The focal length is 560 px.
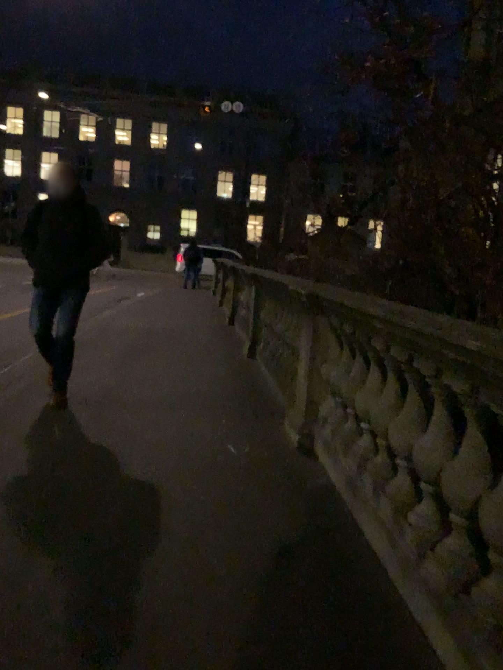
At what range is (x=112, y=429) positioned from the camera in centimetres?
389

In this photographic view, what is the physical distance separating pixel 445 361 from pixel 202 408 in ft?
9.33

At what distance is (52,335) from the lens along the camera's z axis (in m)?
4.37

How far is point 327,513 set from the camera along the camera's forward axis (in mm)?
2812

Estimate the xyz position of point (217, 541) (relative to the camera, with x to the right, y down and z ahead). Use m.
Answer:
(-0.15, 0.94, 2.47)

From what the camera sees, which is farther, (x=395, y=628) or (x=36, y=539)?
(x=36, y=539)

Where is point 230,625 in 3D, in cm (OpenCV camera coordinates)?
(-7, 102, 192)

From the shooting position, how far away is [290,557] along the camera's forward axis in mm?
2373

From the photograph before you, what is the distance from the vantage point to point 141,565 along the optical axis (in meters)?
2.26

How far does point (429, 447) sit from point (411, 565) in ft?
1.48

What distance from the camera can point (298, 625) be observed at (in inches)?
76.4

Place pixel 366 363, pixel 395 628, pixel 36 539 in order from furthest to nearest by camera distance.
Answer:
pixel 366 363, pixel 36 539, pixel 395 628

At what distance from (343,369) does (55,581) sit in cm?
198

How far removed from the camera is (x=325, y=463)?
10.7 feet

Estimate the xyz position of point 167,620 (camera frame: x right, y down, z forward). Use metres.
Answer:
(-0.28, 1.01, 1.93)

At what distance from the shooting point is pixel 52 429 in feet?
12.5

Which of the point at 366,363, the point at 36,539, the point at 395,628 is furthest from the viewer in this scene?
the point at 366,363

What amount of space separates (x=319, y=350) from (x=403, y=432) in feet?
4.71

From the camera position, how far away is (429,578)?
6.44 feet

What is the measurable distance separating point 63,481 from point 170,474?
58 cm

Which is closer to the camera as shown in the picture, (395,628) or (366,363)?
(395,628)

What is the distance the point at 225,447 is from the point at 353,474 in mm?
982
